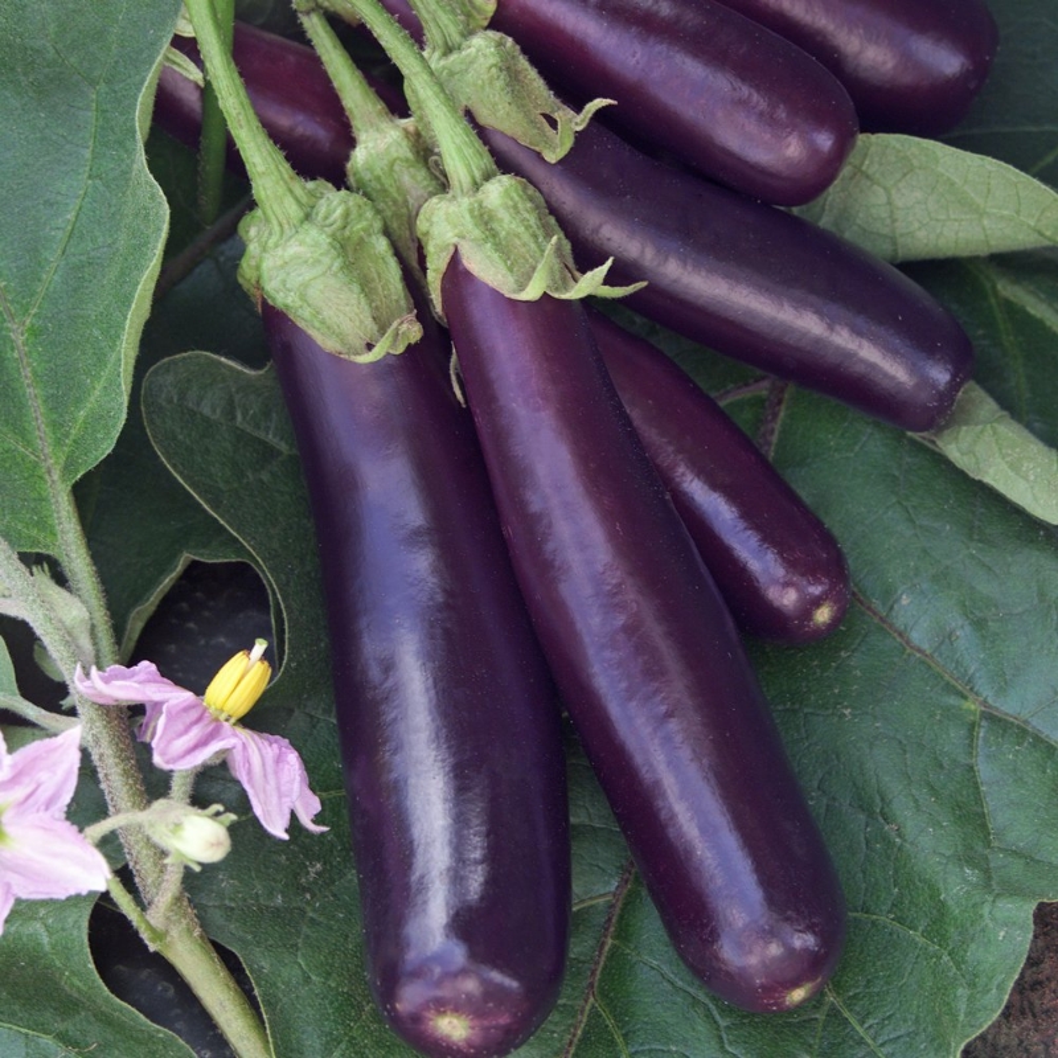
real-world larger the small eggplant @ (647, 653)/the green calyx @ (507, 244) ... the small eggplant
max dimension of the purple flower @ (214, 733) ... 47mm
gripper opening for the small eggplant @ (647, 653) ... 29mm
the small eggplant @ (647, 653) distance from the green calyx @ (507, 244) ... 71mm
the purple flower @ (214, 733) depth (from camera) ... 347mm
